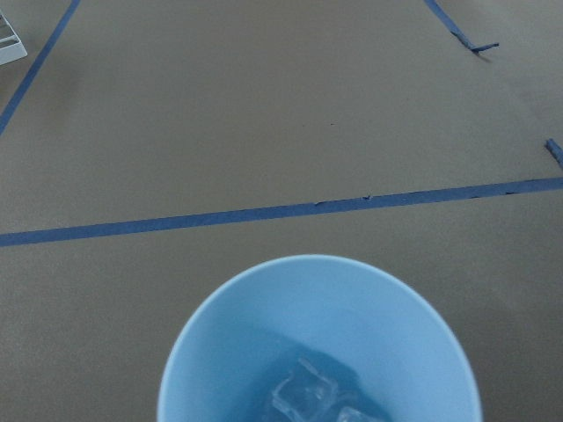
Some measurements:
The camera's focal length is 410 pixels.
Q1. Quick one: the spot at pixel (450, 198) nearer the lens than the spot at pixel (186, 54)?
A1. Yes

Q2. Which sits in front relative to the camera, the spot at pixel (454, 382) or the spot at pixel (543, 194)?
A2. The spot at pixel (454, 382)

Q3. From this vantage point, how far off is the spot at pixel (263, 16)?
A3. 43.4 cm

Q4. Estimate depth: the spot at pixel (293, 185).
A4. 26.6 cm

